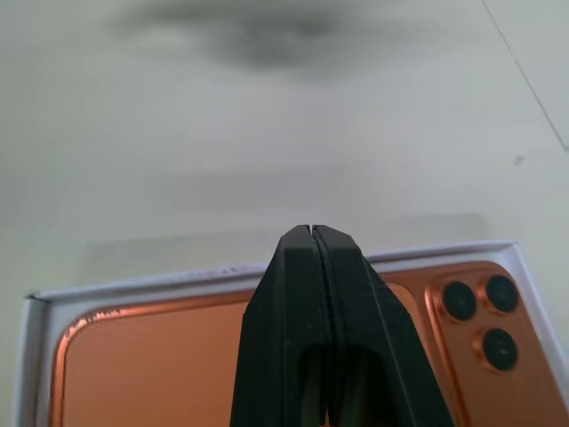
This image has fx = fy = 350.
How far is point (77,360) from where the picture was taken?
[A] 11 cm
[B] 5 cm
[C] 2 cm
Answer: [A] 11 cm
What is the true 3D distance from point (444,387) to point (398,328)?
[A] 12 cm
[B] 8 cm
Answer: [B] 8 cm
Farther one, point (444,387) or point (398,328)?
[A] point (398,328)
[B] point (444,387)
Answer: [B] point (444,387)
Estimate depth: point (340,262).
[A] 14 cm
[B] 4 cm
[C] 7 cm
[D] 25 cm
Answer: [C] 7 cm
